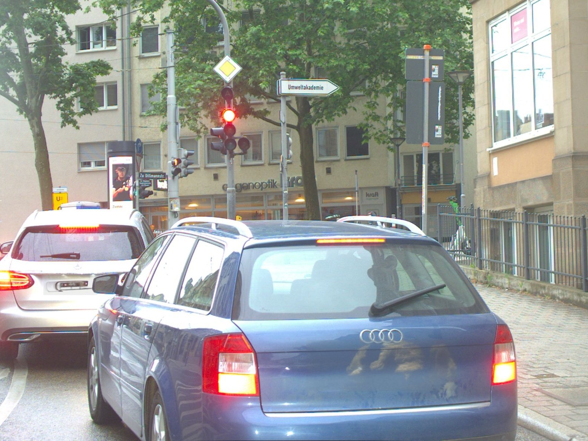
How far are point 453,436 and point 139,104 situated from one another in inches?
2315

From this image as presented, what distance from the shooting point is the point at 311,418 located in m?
5.50

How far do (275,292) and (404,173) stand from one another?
52.0 metres

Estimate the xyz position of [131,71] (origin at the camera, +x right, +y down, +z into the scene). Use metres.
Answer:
(-8.22, -7.45, 63.54)

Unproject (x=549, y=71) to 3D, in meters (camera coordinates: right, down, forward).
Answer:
(4.44, -2.57, 21.85)

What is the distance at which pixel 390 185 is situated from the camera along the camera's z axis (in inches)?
2271

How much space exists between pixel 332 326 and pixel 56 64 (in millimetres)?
48176

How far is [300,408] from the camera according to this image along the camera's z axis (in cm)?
546

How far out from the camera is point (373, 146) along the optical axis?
63.3 meters

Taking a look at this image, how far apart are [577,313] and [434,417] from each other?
10.4 metres

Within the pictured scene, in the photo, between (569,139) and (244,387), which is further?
(569,139)

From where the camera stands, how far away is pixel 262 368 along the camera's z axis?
5.48 metres

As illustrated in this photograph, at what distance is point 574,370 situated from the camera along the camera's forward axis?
10.8 meters

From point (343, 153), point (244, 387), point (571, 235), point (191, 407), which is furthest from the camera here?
point (343, 153)

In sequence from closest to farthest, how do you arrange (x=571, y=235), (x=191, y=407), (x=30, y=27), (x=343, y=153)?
(x=191, y=407), (x=571, y=235), (x=30, y=27), (x=343, y=153)

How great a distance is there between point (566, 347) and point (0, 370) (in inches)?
216

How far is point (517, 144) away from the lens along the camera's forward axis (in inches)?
803

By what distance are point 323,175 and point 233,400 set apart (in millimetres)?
45139

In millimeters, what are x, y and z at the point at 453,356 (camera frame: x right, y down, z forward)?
(704, 599, 5576)

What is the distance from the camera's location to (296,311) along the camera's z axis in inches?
221

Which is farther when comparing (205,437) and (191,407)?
(191,407)

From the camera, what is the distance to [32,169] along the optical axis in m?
65.5

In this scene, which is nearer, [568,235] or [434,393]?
[434,393]
